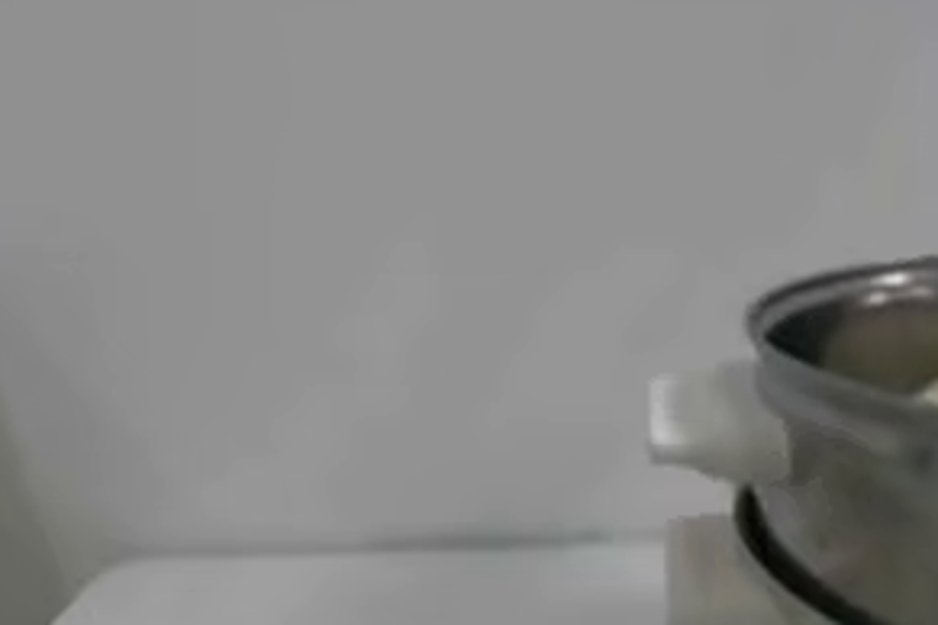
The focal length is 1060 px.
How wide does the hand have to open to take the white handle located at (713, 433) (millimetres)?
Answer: about 43 mm
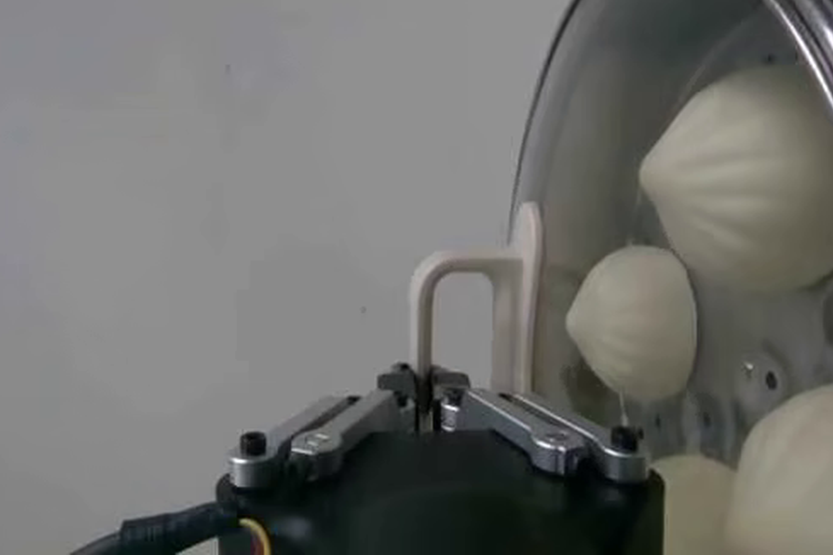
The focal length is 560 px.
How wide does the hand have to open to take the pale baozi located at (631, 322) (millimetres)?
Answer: about 60 mm
